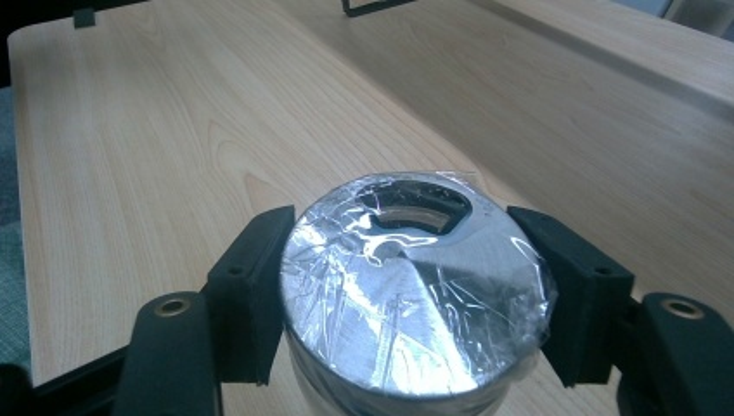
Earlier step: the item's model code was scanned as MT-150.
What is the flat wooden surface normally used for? Putting things on
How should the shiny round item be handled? Hold it gently by its sides so the clear plastic wrap doesn't tear.
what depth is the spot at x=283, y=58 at Roughly 42 cm.
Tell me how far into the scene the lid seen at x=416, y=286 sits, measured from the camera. About 8 cm.
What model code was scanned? The scanned model code was MT-150.
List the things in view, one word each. gripper, container, table
